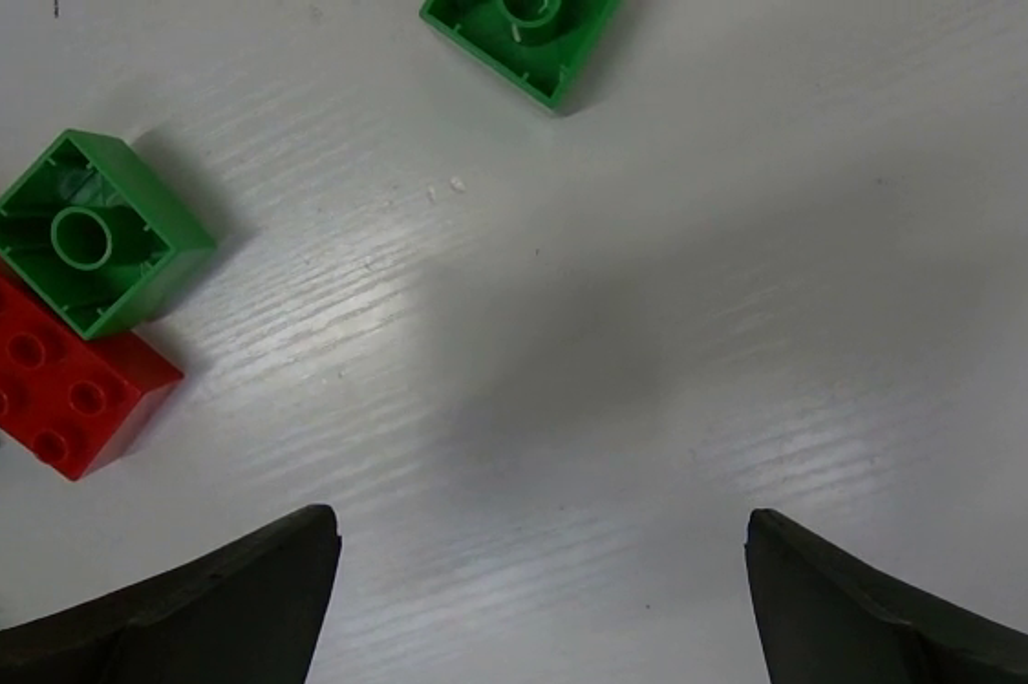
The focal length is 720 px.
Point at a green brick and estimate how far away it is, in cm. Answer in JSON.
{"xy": [88, 227], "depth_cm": 15.8}
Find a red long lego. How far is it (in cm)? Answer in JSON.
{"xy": [72, 397], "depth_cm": 16.3}
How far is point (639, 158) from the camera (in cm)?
16.8
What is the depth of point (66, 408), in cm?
16.7
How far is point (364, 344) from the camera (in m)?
0.181
